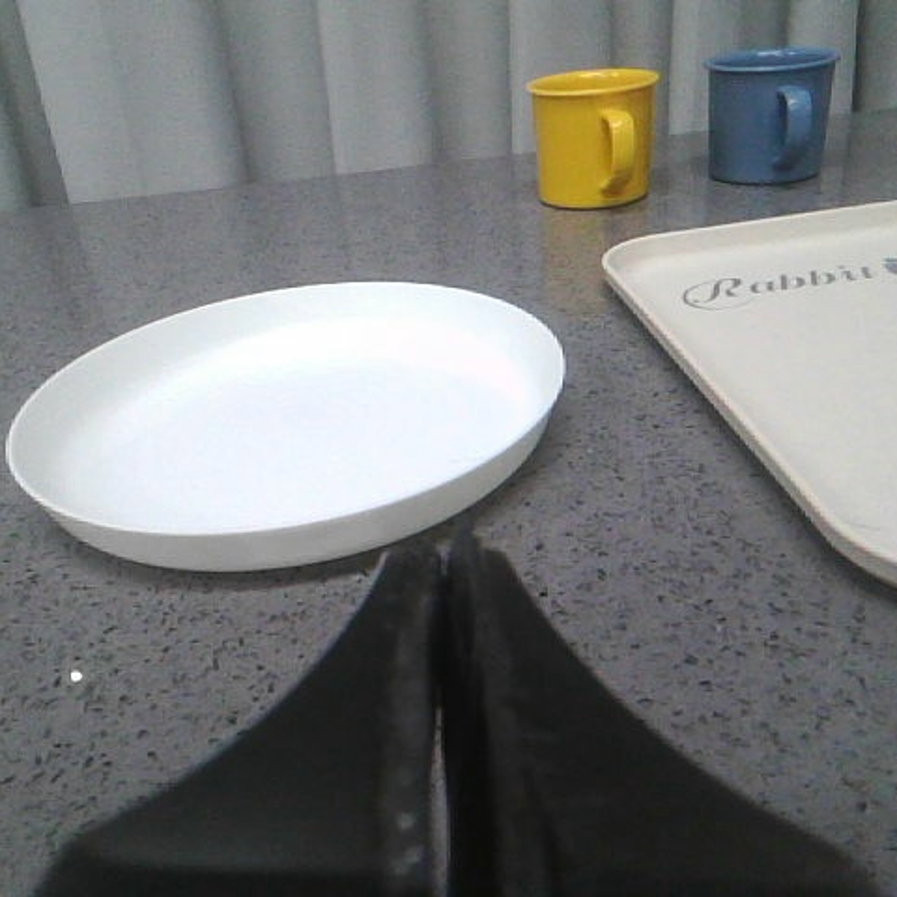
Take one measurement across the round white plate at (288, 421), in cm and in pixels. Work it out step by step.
True span ≈ 16.9 cm
Opposite edges: (12, 474), (563, 382)
Apparent span = √((563 − 12)² + (474 − 382)²) = 559 px
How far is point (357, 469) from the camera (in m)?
0.30
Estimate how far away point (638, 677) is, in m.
0.20
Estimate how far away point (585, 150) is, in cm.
53.4
